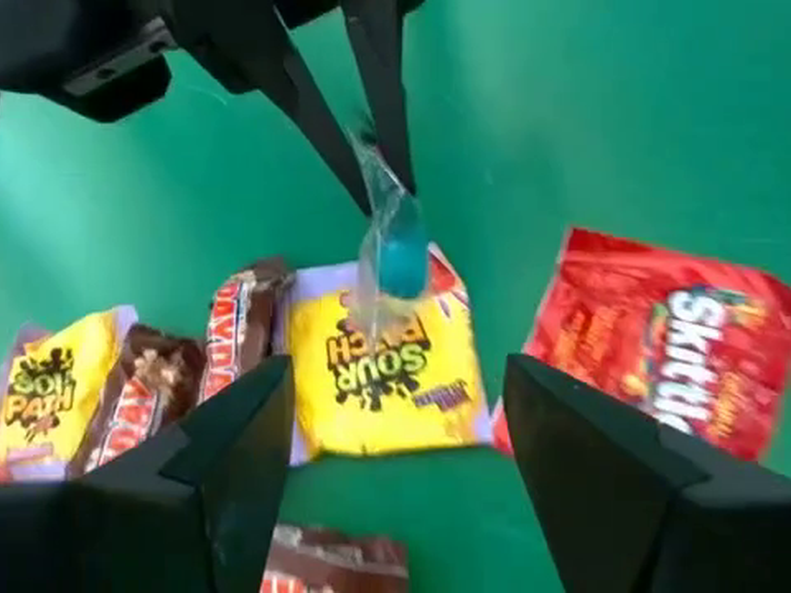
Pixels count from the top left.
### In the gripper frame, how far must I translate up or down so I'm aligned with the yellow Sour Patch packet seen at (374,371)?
0.040 metres down

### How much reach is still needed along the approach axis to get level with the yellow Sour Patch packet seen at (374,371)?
0.079 metres

